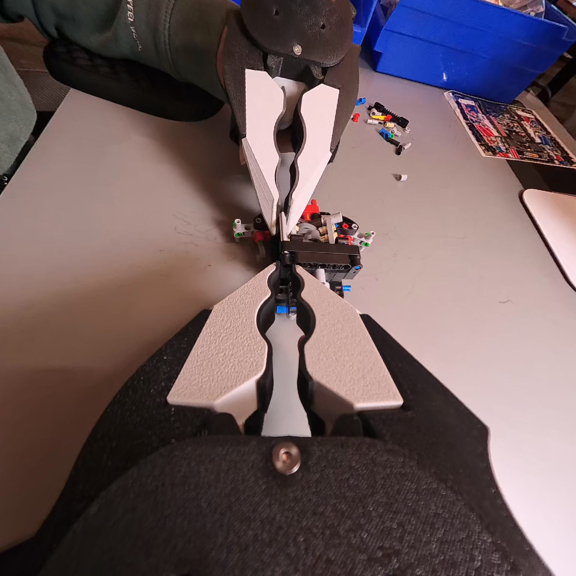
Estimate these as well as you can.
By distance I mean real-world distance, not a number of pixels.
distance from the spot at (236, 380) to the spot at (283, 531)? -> 3.5 centimetres
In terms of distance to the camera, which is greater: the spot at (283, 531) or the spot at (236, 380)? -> the spot at (236, 380)
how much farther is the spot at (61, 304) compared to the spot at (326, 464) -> 11.2 centimetres
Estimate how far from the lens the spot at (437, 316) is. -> 21.2 centimetres
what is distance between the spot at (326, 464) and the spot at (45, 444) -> 16.6 centimetres
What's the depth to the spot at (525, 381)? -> 19.9 centimetres
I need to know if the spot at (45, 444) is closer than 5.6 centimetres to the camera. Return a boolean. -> false
